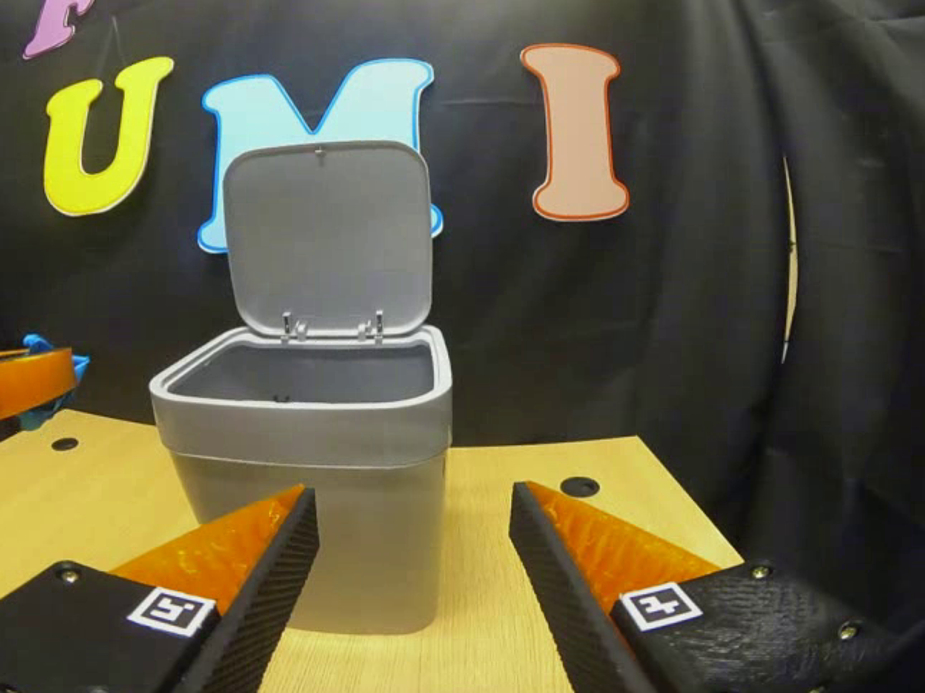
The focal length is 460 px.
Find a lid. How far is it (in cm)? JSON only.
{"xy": [327, 202], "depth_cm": 39.1}
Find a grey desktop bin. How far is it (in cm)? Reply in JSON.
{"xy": [314, 393], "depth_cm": 44.3}
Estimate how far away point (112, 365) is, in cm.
68.7
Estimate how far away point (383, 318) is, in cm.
42.7
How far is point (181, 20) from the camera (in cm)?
57.9
